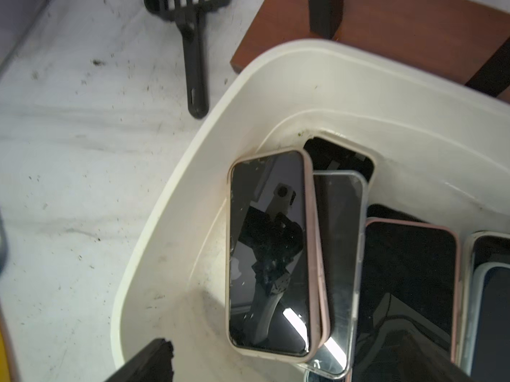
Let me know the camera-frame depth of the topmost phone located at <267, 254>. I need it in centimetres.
21.1 centimeters
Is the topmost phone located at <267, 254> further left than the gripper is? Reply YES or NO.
YES
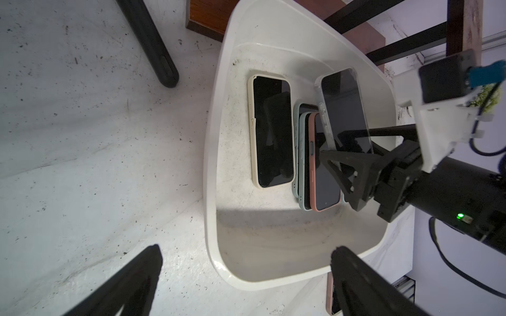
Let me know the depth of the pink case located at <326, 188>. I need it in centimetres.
30.1 centimeters
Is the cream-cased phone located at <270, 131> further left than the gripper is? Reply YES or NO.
NO
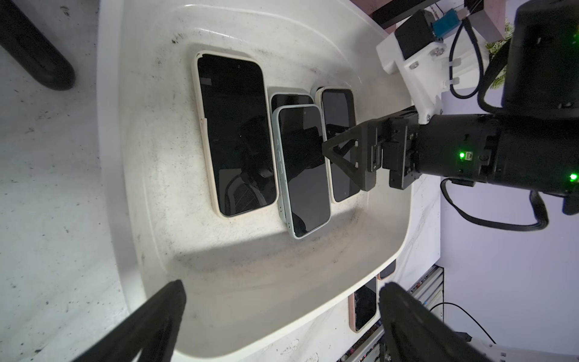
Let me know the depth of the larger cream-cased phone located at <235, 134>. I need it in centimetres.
20.9 centimeters
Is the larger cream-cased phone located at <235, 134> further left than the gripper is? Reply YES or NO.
YES
